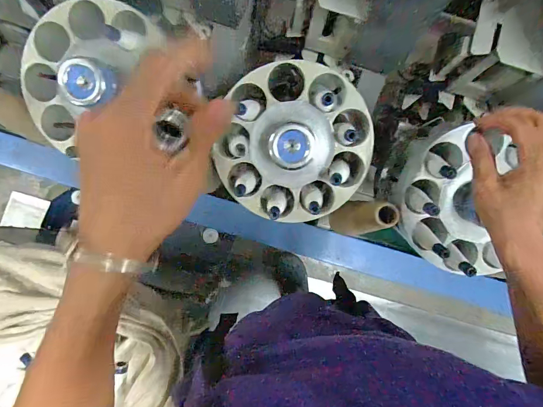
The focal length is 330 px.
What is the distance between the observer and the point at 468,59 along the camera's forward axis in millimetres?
622

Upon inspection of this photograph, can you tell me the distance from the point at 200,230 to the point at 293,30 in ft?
2.18

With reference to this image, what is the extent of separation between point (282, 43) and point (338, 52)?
12.1 cm

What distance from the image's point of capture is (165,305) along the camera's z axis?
668 millimetres

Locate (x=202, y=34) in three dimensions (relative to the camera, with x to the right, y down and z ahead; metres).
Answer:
(-0.145, -0.355, 0.700)

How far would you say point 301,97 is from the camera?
0.52 meters

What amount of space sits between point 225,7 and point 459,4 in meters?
0.42

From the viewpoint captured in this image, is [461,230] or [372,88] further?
[372,88]

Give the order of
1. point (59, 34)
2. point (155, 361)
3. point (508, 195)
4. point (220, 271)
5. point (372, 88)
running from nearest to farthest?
1. point (508, 195)
2. point (59, 34)
3. point (155, 361)
4. point (372, 88)
5. point (220, 271)

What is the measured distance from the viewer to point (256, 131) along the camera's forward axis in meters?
0.53

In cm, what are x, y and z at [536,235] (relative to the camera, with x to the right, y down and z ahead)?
(24.9, 3.1, 31.4)

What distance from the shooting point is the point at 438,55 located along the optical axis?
0.66m

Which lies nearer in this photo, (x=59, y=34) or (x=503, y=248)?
(x=503, y=248)

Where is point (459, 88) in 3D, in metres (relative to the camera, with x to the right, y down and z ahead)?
(0.396, -0.244, 0.705)

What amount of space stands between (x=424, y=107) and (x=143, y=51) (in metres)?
0.61

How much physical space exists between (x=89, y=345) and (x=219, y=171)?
36.6 centimetres

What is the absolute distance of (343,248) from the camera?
3.605 feet

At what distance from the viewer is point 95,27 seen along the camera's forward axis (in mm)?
493

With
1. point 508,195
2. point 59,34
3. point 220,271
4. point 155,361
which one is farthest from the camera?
point 220,271

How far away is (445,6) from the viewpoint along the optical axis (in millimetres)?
606

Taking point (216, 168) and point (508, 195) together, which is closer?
point (508, 195)

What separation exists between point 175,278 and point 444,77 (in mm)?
892

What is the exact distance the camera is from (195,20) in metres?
0.69
